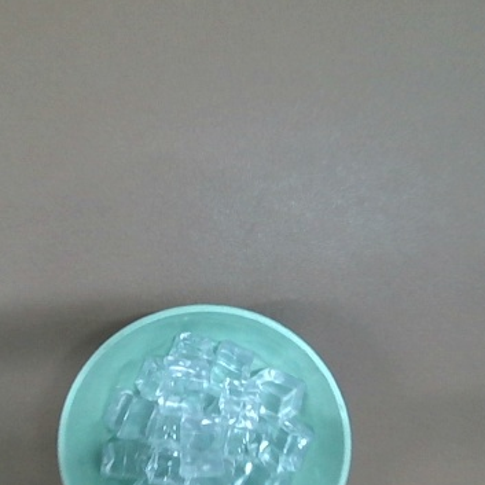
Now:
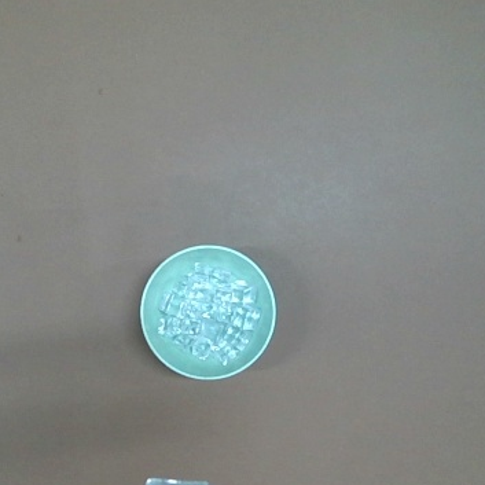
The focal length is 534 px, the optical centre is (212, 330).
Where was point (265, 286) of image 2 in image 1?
[331, 391]
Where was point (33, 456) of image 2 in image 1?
out of view
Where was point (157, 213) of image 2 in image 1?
[105, 229]
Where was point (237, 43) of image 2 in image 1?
out of view
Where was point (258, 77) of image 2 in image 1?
out of view
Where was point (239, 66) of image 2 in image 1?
out of view
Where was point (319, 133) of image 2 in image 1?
[437, 75]
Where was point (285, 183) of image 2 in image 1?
[365, 173]
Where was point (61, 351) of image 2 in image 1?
out of view
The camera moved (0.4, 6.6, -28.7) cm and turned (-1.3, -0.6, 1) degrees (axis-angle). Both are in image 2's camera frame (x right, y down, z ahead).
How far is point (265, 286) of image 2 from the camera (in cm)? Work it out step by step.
Same point in image 1: (331, 391)
Lens distortion: small
With the camera's turn undone = (331, 391) rotated by (1.3, 0.6, -1) degrees = (338, 377)
Shift in y = 377 - 286 = 91 px
Pixels from centre = 377 - 330 = 47 px
Depth = (focal length * move down - pixels from centre * move ahead) / shift = (534 * 6.6 - 47 * (-28.7)) / 91 = (3524.4 - (-1348.9)) / 91 = 4873.3 / 91 = 53.6 cm
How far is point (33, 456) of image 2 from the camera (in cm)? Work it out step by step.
Same point in image 1: out of view, so can't triangulate
Depth by eye ~ 60.2 cm
